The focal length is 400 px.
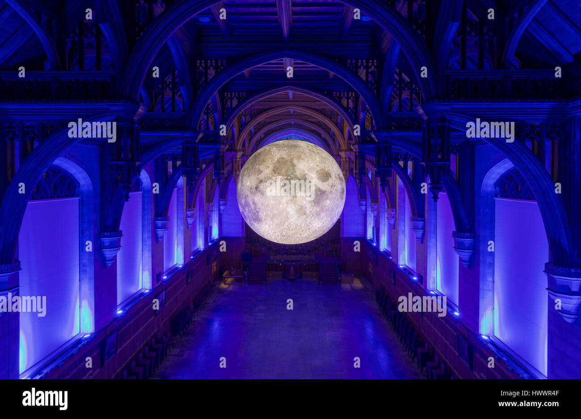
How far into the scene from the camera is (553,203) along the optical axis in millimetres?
6176

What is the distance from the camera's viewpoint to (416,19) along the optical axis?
661cm

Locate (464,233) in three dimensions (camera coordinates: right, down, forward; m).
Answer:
(4.07, 0.57, 9.45)

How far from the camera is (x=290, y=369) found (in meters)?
11.7

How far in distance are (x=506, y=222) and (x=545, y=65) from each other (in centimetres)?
332

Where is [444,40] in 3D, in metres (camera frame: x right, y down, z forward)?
(2.34, -2.56, 6.11)

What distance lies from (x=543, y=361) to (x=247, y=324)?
35.2 ft

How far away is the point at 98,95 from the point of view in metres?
6.41

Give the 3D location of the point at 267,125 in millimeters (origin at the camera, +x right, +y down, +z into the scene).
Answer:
(-1314, -4785, 23031)

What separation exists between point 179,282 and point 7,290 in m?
10.4

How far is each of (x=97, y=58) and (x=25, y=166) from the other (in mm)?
2094

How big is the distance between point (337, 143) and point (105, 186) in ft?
53.7

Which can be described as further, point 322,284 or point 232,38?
point 322,284

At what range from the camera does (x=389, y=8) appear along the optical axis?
657 centimetres

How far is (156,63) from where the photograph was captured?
10.3 meters

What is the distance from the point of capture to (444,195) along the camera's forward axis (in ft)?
39.1

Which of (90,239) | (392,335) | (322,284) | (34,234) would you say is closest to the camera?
(34,234)

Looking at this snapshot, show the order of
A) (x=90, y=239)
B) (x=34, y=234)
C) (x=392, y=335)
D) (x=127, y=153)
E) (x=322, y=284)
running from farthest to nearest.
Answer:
(x=322, y=284)
(x=392, y=335)
(x=90, y=239)
(x=34, y=234)
(x=127, y=153)

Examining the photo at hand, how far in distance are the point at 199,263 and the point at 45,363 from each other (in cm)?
1202

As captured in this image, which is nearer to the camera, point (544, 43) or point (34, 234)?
point (544, 43)

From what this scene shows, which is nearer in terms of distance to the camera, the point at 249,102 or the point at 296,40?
the point at 296,40

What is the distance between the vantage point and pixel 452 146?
9.16m

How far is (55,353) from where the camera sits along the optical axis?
8273mm
